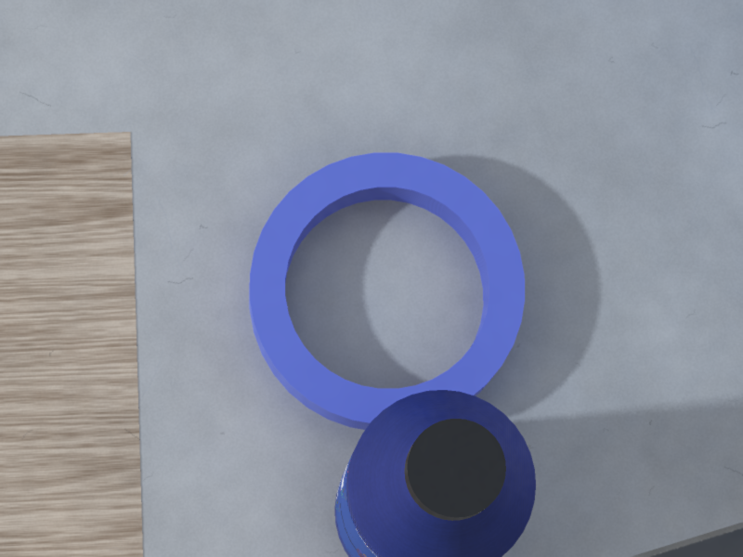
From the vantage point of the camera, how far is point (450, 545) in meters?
0.752

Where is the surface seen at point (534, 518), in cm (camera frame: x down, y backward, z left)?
(9.0, -89.5, -6.1)

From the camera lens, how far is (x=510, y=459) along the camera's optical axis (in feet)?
2.482

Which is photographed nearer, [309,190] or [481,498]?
[481,498]

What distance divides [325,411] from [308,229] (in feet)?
0.234

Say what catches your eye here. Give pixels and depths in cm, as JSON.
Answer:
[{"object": "bottle", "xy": [436, 481], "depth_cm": 72.0}]

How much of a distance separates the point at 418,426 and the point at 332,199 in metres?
0.158

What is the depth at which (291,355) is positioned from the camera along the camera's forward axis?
87.6cm

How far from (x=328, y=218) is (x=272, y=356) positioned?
65 millimetres

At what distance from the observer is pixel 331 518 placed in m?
0.891

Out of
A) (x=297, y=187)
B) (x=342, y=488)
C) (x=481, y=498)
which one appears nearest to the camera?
(x=481, y=498)

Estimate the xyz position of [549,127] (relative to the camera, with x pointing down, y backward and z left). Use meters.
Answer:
(-0.058, -0.921, -0.069)

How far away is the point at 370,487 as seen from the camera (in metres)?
0.759

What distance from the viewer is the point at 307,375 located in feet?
2.872

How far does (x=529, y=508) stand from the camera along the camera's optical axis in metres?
0.771

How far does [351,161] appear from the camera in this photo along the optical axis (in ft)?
2.920

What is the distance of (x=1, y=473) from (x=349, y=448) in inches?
5.12

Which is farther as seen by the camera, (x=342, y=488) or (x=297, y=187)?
(x=297, y=187)
